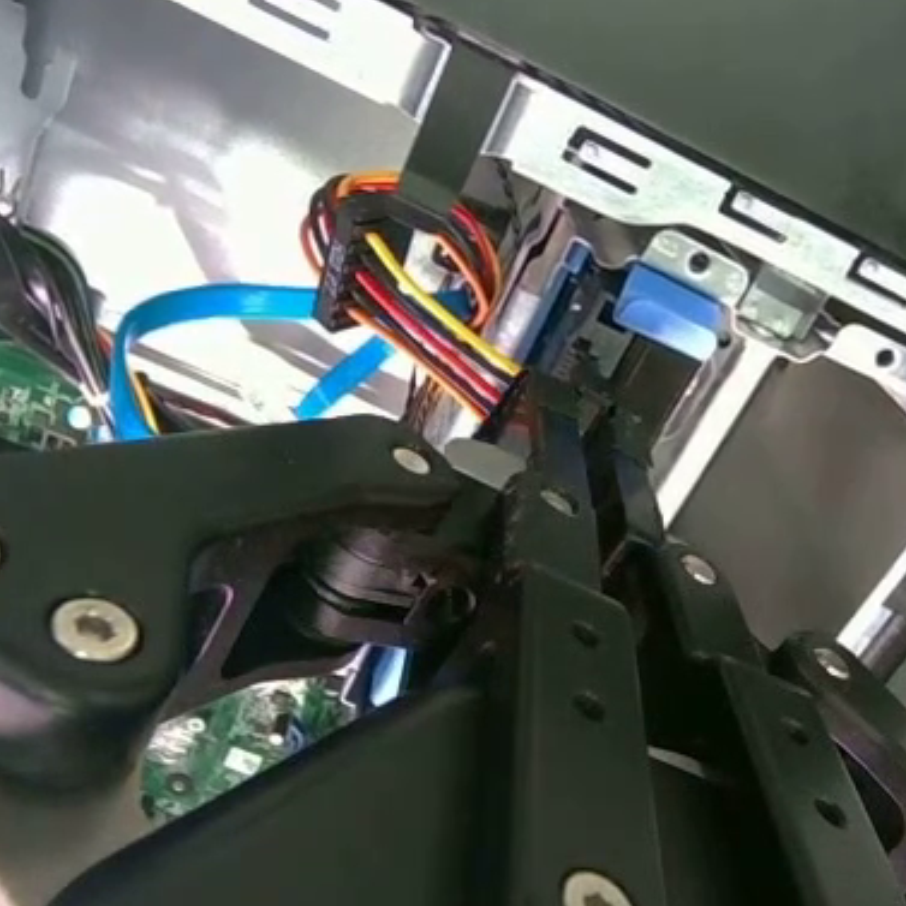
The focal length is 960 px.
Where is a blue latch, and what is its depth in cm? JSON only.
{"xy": [674, 306], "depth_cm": 15.3}
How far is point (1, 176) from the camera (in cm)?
24.1
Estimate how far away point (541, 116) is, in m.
0.133
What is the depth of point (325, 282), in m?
0.165
